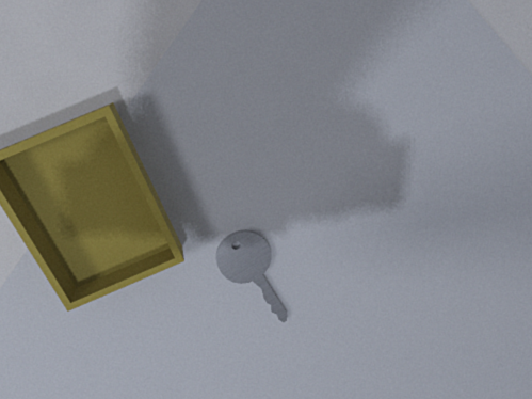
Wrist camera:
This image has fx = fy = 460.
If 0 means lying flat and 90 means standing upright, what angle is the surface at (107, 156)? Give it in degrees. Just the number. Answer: 0
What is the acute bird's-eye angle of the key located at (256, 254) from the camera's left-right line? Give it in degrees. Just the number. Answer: 52
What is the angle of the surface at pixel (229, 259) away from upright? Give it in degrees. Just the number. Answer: 90
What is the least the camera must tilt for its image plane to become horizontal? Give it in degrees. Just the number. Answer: 20
